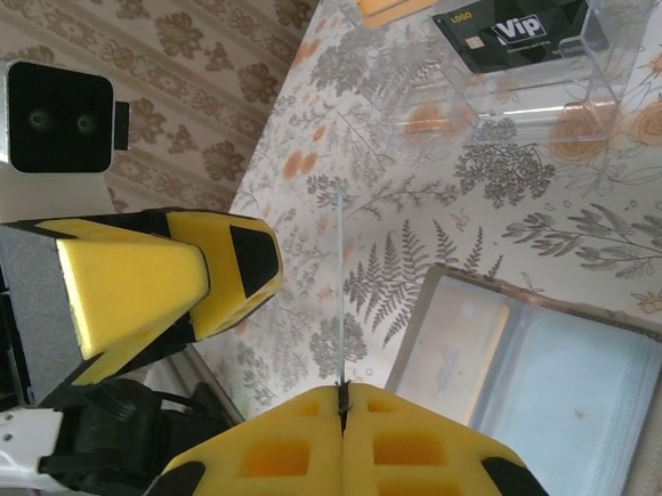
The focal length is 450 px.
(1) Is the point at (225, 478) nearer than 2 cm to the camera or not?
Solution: Nope.
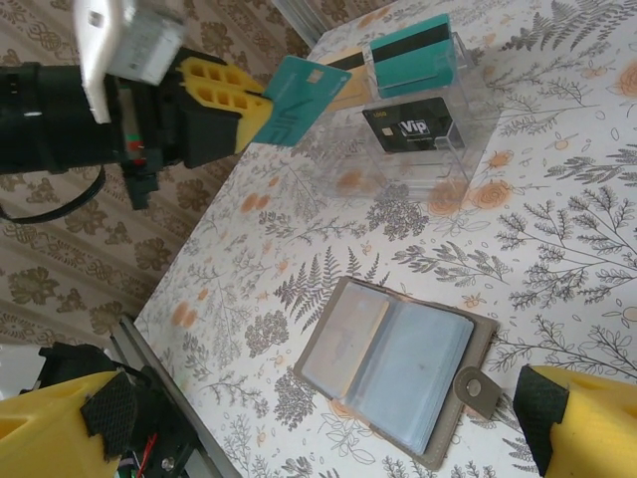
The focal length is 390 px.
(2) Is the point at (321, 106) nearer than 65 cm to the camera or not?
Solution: Yep.
